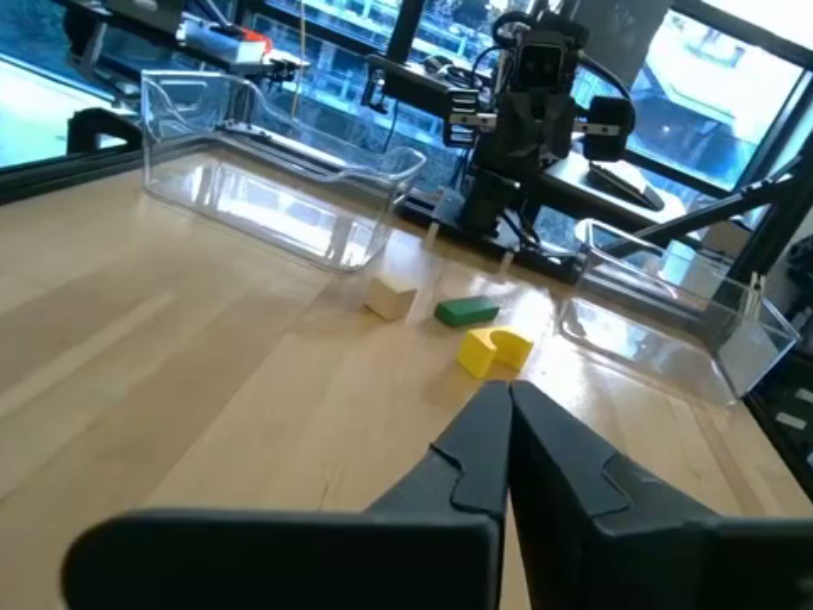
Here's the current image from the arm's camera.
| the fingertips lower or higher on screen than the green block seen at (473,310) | lower |
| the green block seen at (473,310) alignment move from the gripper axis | 0.4 cm to the right and 13.3 cm down |
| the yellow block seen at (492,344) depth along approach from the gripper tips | 32.5 cm |
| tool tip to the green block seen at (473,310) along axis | 42.0 cm |
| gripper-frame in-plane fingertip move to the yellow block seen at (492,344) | 1.8 cm to the right and 12.8 cm down |
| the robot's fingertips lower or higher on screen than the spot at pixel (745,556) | higher |
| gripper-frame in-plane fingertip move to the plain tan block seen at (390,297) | 7.1 cm to the left and 10.0 cm down |
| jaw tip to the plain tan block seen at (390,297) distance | 38.4 cm |
